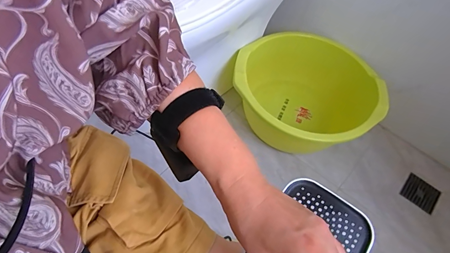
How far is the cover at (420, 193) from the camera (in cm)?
88.3
